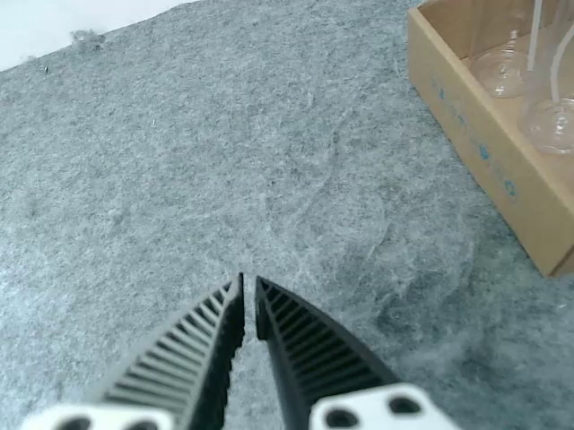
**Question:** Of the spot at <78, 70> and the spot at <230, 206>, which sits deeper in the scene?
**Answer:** spot at <78, 70>

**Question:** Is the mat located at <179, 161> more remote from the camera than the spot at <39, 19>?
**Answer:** No

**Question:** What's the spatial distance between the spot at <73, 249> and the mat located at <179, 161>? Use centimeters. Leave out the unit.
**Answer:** 9

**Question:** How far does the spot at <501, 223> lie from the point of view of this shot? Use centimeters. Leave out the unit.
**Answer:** 21

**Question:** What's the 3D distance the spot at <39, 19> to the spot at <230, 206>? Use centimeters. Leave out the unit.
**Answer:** 32

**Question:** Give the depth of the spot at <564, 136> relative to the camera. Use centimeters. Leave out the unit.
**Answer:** 22

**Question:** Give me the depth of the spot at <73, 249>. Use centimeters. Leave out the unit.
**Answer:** 28

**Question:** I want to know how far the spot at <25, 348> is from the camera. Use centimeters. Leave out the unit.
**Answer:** 25

